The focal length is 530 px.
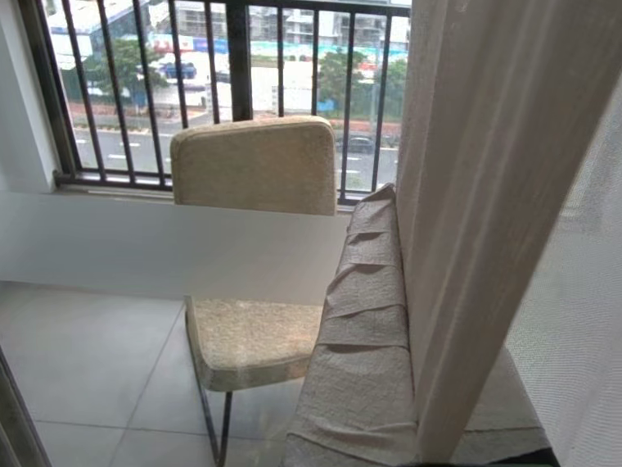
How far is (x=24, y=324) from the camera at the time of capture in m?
1.846

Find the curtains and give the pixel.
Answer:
[506,137]

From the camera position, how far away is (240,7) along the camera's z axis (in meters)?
1.724

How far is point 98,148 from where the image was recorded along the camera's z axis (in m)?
2.102

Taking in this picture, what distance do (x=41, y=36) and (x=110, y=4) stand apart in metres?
0.283

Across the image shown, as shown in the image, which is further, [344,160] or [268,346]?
[344,160]

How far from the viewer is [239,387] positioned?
1.264 m

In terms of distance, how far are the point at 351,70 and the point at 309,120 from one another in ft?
1.198

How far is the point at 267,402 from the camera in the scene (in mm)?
1618

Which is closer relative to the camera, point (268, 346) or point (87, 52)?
point (268, 346)

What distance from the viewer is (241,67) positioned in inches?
72.14

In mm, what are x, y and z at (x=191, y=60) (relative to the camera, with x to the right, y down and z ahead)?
(-405, -594, 1854)

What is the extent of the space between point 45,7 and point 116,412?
52.49 inches

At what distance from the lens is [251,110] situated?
190.8 centimetres

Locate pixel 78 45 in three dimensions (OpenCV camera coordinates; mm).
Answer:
(-791, -646, 1878)

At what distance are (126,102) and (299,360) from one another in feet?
4.058

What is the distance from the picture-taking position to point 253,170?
1.547 m
